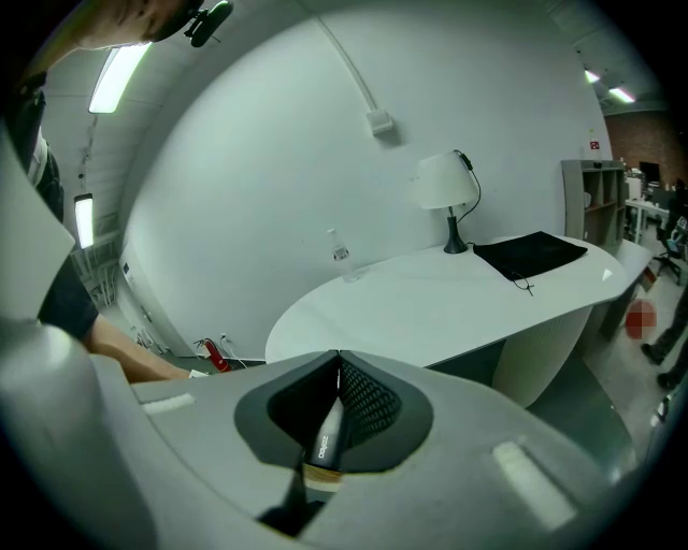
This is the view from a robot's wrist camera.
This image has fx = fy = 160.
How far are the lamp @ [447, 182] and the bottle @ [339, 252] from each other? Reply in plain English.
The lamp @ [447, 182] and the bottle @ [339, 252] sit about 435 millimeters from each other.
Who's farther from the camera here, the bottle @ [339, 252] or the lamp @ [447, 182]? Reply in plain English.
Comparing the lamp @ [447, 182] and the bottle @ [339, 252], the more distant object is the bottle.
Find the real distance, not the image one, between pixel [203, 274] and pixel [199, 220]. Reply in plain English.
The straight-line distance between pixel [203, 274] and pixel [199, 220] is 407 millimeters.
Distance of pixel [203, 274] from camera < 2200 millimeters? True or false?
True
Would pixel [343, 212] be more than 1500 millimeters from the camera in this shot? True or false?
False
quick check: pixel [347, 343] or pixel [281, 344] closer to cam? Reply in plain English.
Between pixel [347, 343] and pixel [281, 344], the one closer to the camera is pixel [347, 343].
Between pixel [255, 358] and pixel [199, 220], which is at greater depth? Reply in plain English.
Comparing pixel [199, 220] and pixel [255, 358], the more distant object is pixel [255, 358].
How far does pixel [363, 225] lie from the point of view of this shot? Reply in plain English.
The camera is separated from pixel [363, 225] by 681 millimeters.
